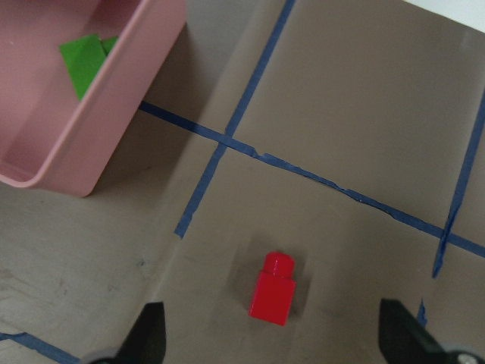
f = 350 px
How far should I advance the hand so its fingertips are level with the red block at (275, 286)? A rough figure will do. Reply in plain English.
0.13 m along the approach axis.
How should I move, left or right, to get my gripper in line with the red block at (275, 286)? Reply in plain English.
I'd say right.
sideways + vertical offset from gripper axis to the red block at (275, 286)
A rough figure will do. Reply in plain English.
Go 0.01 m to the right and 0.04 m down.
